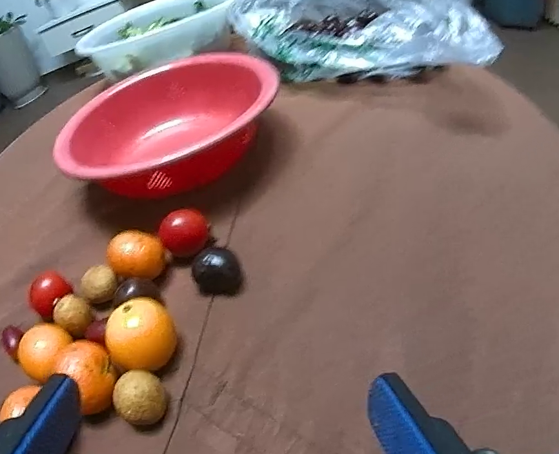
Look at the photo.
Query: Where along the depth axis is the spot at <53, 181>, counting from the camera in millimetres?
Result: 363 millimeters
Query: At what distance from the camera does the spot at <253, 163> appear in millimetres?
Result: 316 millimeters
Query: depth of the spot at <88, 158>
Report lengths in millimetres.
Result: 314 millimeters
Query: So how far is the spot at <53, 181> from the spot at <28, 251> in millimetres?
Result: 104 millimeters
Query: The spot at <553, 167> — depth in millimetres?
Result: 269 millimeters
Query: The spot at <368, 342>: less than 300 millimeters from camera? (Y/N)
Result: Y
